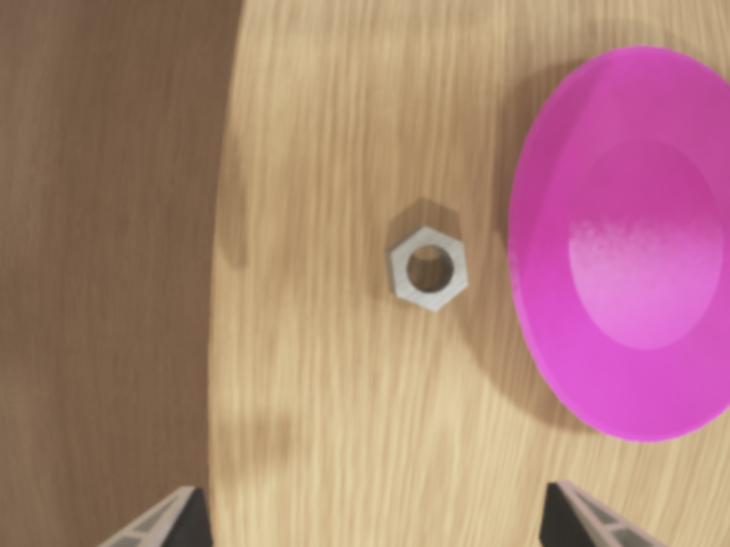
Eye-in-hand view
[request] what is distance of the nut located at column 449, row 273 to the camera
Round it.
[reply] The nut located at column 449, row 273 sits about 18 cm away.
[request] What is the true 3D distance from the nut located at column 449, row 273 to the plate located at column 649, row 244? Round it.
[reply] Roughly 10 cm.
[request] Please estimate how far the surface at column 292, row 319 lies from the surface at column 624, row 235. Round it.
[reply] About 14 cm apart.
